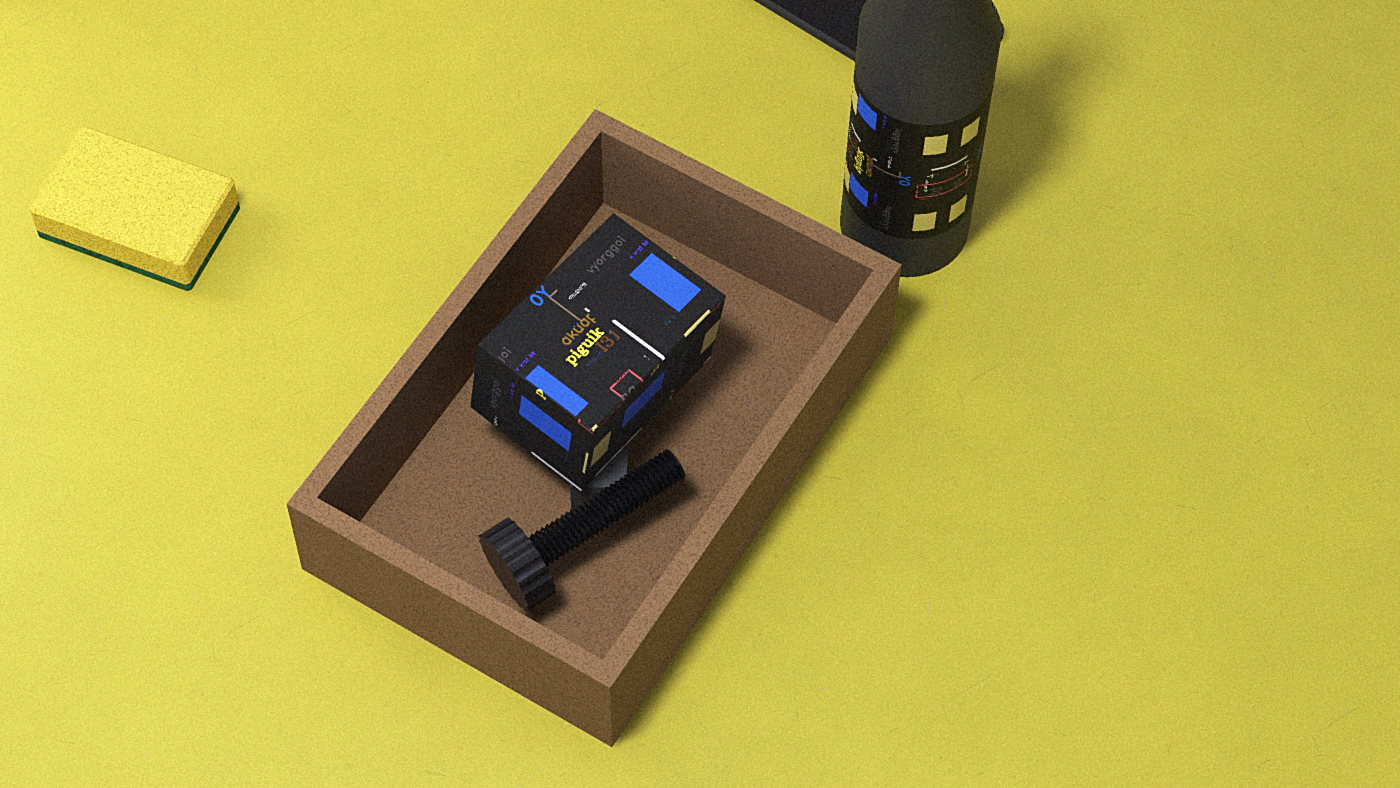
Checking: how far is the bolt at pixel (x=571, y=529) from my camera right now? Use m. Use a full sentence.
The bolt at pixel (x=571, y=529) has a depth from the camera of 1.52 m.
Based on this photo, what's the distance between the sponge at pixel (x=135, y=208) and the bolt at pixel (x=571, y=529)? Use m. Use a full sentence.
Measured in 3D, the distance from the sponge at pixel (x=135, y=208) to the bolt at pixel (x=571, y=529) is 0.33 m.
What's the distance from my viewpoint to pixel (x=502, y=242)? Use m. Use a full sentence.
Looking through the camera, pixel (x=502, y=242) is about 1.57 m away.
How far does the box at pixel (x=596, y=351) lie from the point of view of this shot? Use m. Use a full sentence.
The estimated depth of the box at pixel (x=596, y=351) from the camera is 1.50 m.
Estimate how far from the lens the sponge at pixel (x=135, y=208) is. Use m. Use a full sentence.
The depth at the sponge at pixel (x=135, y=208) is 1.64 m.
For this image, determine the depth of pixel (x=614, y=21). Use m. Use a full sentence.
From the viewpoint of this photo, pixel (x=614, y=21) is 1.75 m away.
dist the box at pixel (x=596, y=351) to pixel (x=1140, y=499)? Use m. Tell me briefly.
Straight-line distance, the box at pixel (x=596, y=351) to pixel (x=1140, y=499): 0.32 m.
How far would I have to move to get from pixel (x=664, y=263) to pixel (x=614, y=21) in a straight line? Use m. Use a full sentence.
Pixel (x=614, y=21) lies at a distance from pixel (x=664, y=263) of about 0.26 m.
